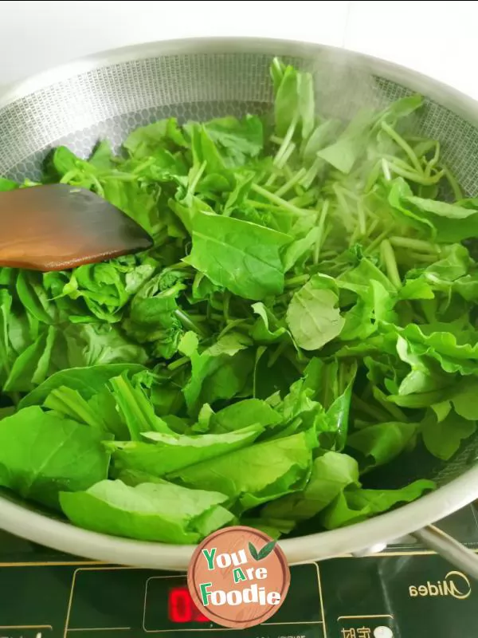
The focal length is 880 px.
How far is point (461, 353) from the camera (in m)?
0.530
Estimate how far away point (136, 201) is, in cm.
67.9
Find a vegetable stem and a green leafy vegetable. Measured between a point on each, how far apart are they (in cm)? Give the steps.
Vegetable stem: at (320, 230), depth ≈ 65.2 cm
Green leafy vegetable: at (147, 511), depth ≈ 46.9 cm
Difference across the image ≈ 20.0 cm
Depth difference = 65.2 - 46.9 = 18.3 cm
Distance = √(difference across the image² + depth difference²) = √(20.0² + 18.3²) = 27.1 cm
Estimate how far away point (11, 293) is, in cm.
63.6
